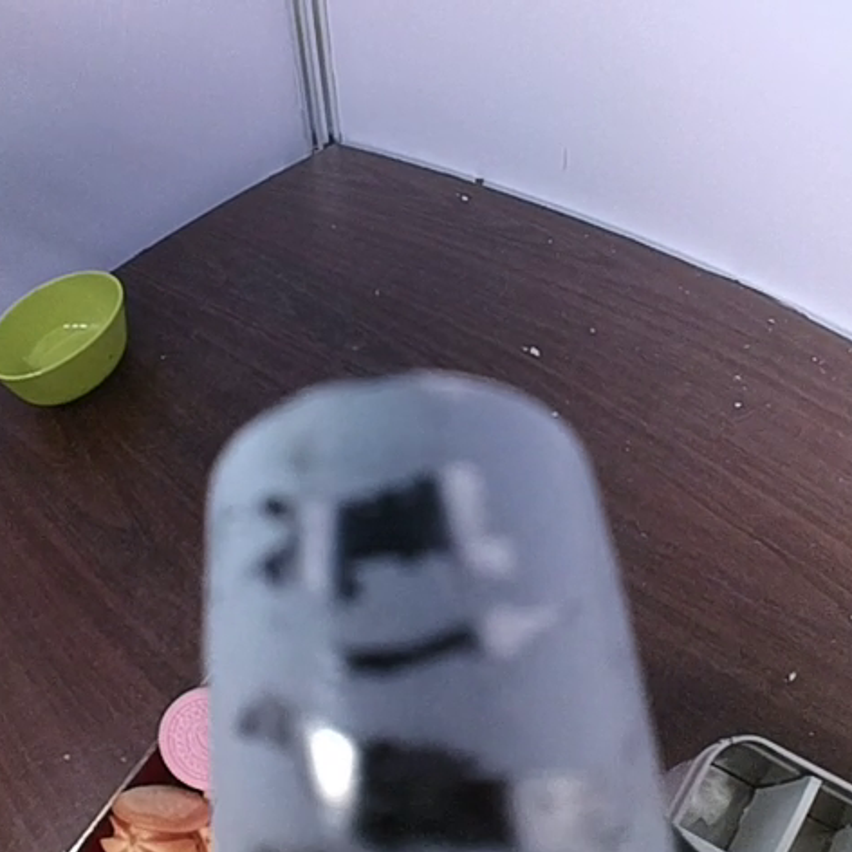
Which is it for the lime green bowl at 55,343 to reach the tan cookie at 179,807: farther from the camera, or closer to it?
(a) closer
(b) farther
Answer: a
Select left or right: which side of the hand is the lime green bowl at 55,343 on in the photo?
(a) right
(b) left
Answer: b
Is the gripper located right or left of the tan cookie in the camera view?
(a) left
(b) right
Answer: b
